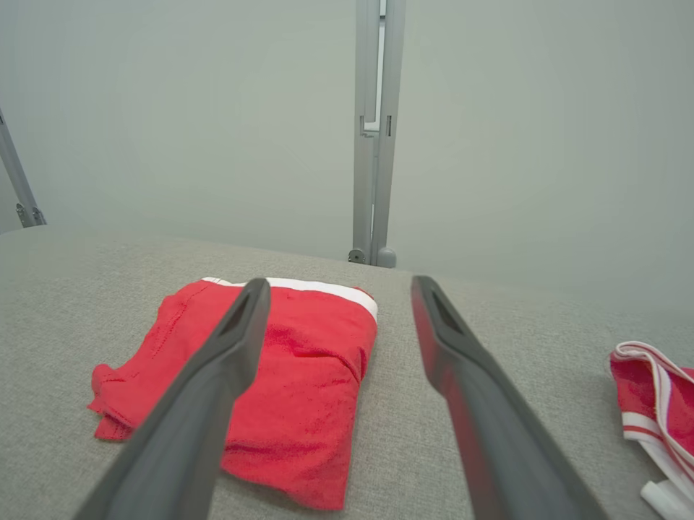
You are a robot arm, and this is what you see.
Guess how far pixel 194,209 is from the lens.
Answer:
Approximately 76.0 centimeters.
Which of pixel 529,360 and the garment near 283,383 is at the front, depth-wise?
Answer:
The garment near 283,383, I think.
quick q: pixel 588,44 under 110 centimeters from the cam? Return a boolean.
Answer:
True
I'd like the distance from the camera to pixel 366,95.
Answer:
Somewhere near 56.4 centimeters.
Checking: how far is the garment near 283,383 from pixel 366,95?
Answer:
My estimate is 49.2 centimeters.
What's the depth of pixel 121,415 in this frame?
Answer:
Approximately 20.3 centimeters.
